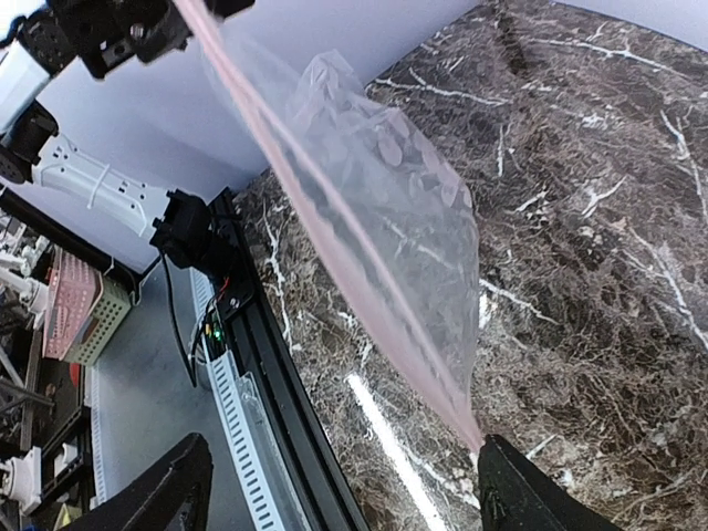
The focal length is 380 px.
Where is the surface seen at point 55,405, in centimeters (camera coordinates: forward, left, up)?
(238.8, 240.7, -116.6)

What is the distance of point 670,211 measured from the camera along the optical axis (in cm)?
26.9

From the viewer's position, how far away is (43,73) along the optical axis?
0.226 meters

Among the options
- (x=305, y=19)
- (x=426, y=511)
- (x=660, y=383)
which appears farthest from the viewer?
(x=305, y=19)

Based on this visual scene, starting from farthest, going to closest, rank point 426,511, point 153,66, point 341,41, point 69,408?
point 69,408 → point 341,41 → point 153,66 → point 426,511

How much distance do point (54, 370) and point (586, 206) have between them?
3845 millimetres

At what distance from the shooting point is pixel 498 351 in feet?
1.024

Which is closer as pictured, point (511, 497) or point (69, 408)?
point (511, 497)

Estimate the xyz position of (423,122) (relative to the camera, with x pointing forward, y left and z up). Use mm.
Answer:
(512, -114, 207)

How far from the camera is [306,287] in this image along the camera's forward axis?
472 mm

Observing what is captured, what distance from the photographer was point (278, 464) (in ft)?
1.200

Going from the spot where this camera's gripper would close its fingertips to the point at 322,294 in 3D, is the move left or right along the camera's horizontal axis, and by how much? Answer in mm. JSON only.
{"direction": "left", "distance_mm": 26}

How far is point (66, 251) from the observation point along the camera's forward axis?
63.2 centimetres

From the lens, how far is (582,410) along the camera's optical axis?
0.247 metres

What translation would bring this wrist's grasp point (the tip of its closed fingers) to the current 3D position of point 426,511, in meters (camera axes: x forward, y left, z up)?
(0.177, -0.070, -0.157)

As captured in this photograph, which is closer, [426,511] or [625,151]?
[426,511]

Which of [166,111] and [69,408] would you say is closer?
[166,111]

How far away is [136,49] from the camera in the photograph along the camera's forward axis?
13.9 cm

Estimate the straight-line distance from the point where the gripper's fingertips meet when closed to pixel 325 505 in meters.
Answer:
0.286

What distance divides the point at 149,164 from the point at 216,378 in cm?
40.8

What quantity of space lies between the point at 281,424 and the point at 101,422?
46.4cm

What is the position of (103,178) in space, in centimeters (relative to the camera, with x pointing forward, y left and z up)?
(41.1, 30.8, 11.2)

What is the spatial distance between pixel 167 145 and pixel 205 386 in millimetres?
424

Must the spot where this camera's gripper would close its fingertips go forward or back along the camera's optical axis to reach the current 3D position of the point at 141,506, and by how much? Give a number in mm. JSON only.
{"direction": "back", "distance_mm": 36}

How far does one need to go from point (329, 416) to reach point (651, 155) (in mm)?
445

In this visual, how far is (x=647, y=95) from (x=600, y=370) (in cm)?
34.6

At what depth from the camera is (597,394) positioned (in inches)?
9.69
